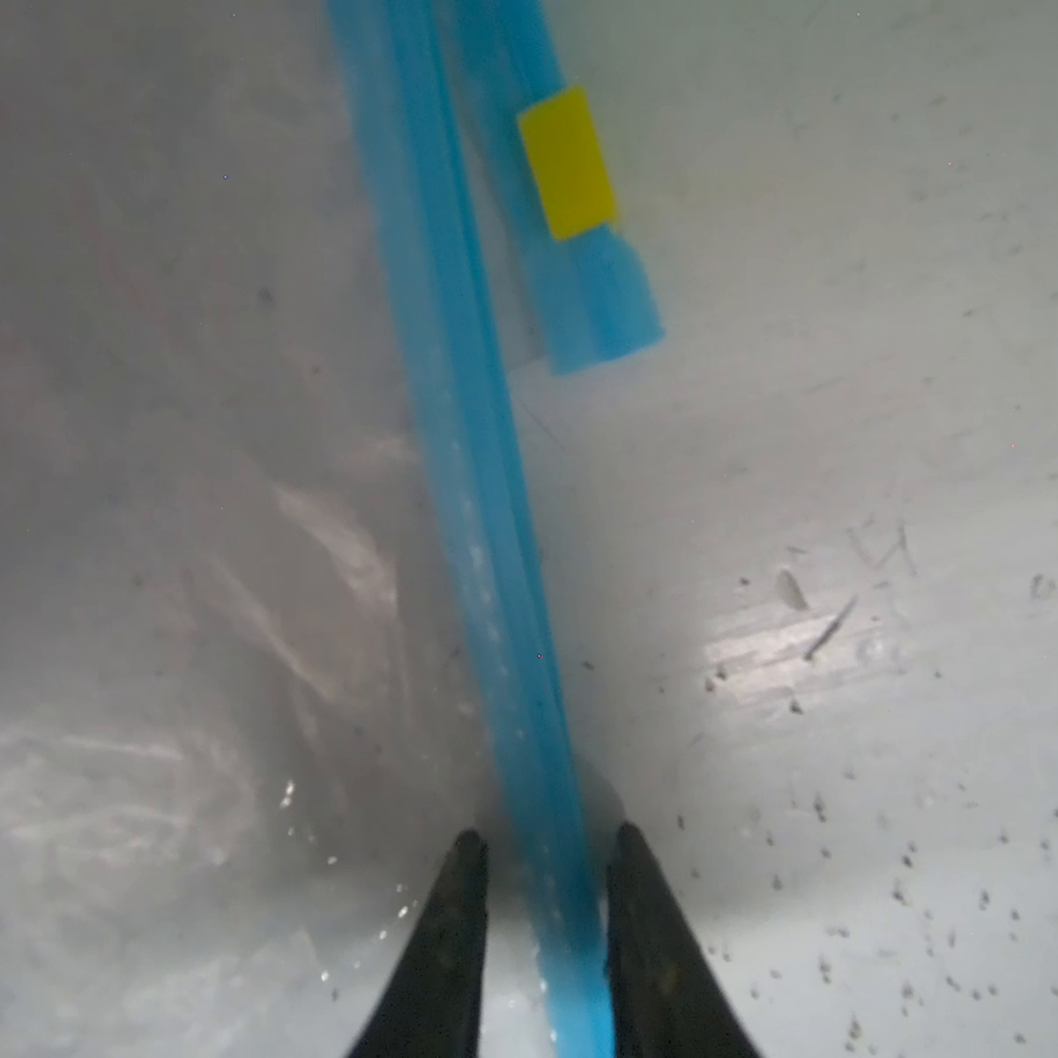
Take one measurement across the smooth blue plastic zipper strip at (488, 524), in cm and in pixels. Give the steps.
Real size: about 1.3 cm
Opposite edges: (441, 534), (529, 516)
Size in the image = sqrt((529 - 441)^2 + (534 - 516)^2) = 90 px
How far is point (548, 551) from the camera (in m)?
0.09
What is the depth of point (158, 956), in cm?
10.0
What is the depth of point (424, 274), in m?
0.08
